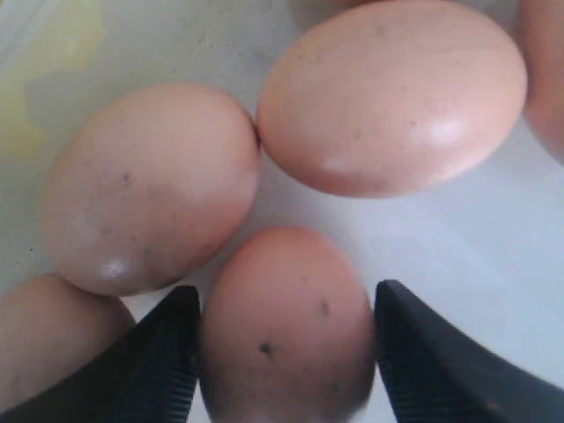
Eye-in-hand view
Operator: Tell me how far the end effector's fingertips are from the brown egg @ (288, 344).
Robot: 3.2 cm
